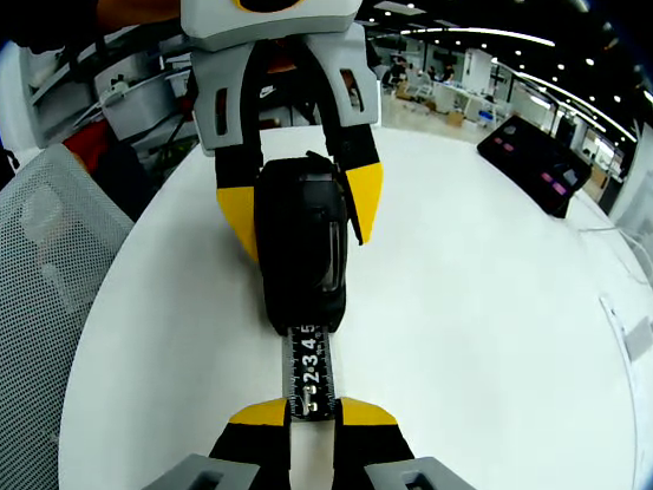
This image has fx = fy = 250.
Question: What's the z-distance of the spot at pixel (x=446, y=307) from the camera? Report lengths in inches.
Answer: 6 in.

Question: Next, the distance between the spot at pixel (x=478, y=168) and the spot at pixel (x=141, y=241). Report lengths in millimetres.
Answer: 501 mm.

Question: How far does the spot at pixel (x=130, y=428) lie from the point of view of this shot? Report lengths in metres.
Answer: 0.09 m.

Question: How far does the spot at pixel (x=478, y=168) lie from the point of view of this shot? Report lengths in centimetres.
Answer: 36 cm.

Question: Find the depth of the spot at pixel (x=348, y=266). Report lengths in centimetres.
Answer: 19 cm.

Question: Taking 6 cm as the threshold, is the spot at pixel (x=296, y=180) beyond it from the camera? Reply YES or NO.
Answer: YES.

